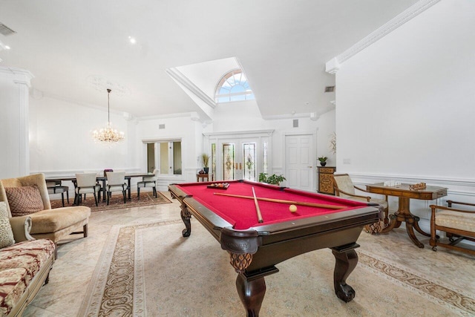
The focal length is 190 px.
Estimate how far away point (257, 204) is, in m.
1.391
